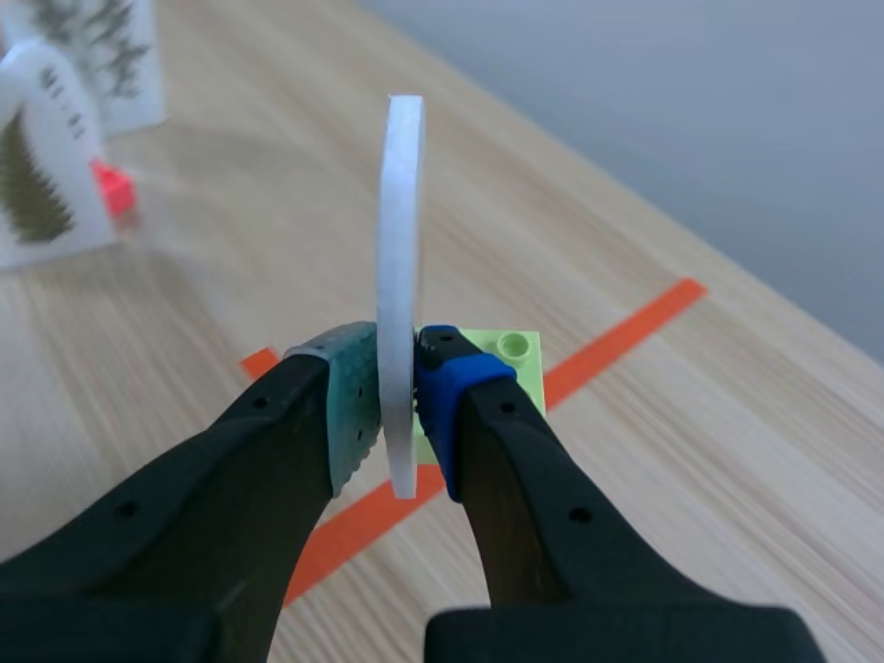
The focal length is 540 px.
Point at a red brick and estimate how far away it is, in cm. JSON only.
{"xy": [112, 192], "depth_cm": 32.7}
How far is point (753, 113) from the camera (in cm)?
76.5
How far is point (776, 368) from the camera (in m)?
0.383
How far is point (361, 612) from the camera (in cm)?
22.1
